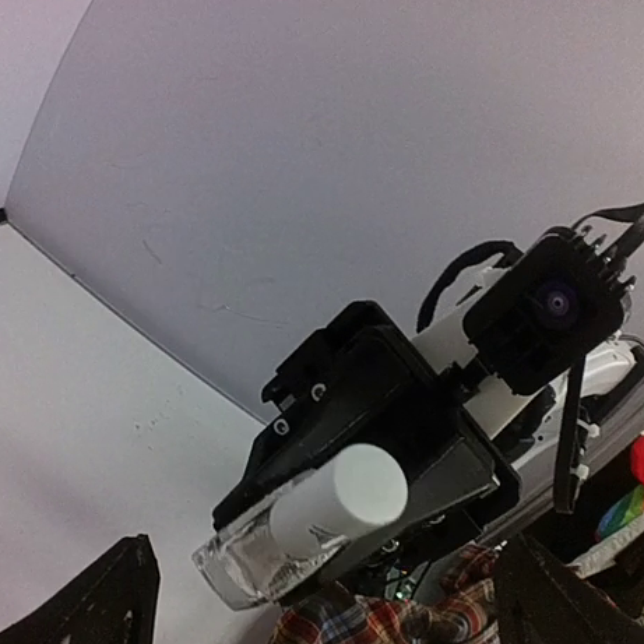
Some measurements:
**is the bottle left of the jaws
Answer yes or no.**
yes

